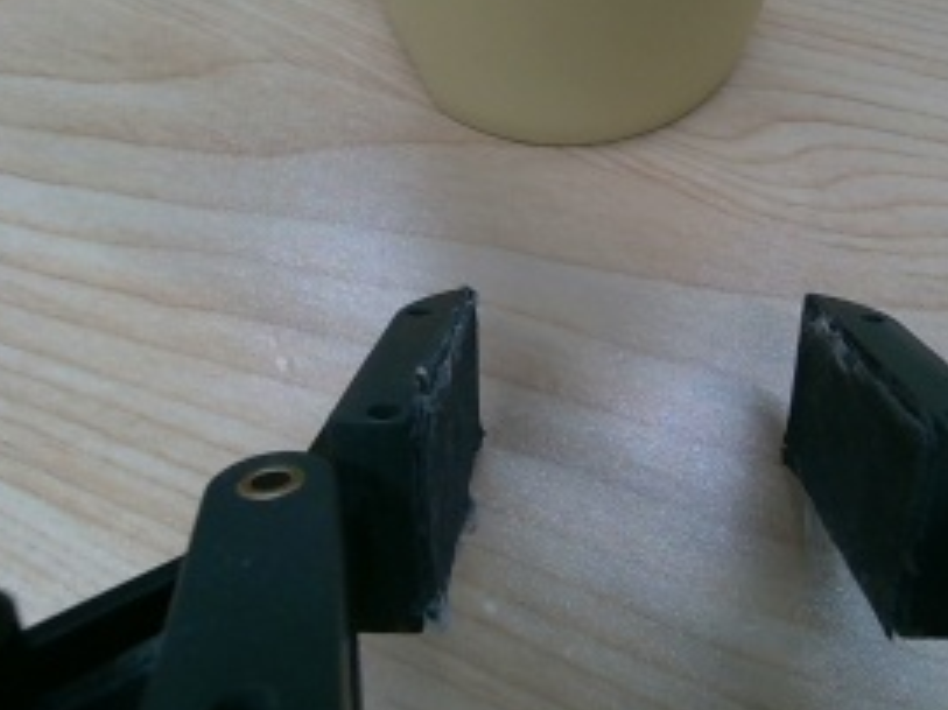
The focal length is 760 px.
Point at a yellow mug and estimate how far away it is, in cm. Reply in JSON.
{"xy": [575, 12], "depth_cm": 10.6}
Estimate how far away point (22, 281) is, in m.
0.121
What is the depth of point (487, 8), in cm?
10.8
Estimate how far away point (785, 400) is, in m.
0.112
